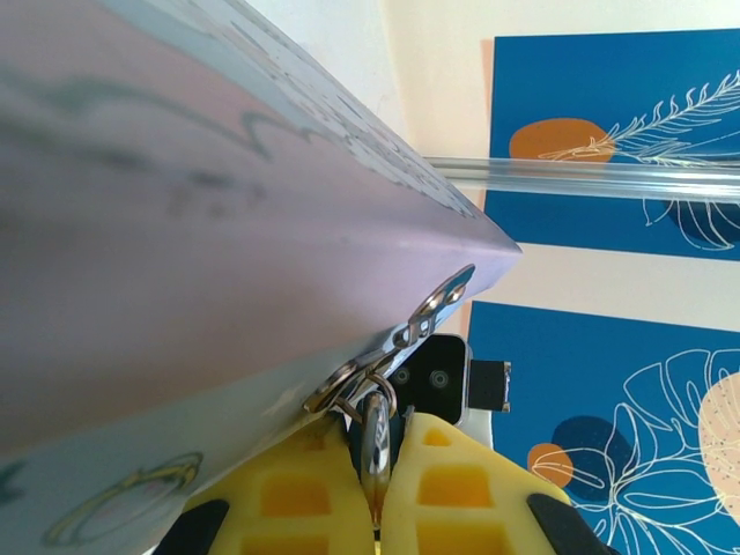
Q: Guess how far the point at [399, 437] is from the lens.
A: 82 millimeters
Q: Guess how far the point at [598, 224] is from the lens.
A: 744 millimeters
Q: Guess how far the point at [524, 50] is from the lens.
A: 571 millimeters
